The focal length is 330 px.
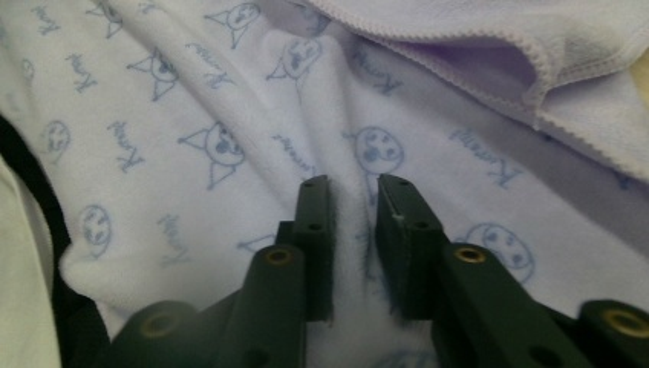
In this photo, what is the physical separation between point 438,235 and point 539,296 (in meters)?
0.046

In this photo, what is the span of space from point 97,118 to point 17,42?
84mm

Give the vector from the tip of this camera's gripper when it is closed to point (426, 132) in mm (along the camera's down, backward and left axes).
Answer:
(-26, -16, -31)

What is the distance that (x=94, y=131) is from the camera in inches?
6.33

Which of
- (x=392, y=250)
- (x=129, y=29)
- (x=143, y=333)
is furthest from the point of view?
(x=129, y=29)

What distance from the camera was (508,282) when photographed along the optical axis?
0.202 feet

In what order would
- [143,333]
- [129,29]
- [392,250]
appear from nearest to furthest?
[143,333], [392,250], [129,29]

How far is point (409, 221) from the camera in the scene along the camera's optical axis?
0.078m

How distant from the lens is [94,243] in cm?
12.6

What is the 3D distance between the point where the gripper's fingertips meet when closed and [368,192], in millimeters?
8

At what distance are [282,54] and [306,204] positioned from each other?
102 mm

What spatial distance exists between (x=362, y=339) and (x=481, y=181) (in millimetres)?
67

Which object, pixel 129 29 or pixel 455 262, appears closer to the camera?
pixel 455 262

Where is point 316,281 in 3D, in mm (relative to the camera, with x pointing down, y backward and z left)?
(22, -76, 2)

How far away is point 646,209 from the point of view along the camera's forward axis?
0.098 metres

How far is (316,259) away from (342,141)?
0.182 feet

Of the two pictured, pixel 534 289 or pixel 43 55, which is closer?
pixel 534 289

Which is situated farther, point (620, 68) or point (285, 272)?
point (620, 68)

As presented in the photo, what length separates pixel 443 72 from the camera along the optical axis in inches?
4.73

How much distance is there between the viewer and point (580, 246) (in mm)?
98

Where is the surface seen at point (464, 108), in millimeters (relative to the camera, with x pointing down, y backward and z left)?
(-29, -127, -54)

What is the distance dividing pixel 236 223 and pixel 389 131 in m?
0.069

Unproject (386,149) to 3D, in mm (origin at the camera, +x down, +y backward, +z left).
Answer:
(-13, -128, -24)

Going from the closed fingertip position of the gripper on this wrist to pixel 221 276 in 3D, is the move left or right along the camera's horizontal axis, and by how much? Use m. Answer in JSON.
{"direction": "left", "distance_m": 0.044}

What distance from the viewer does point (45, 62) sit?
0.593 ft

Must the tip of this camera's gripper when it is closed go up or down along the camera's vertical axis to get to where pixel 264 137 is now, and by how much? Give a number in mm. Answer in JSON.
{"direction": "up", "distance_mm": 25}

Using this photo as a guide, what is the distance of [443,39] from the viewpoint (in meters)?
0.112
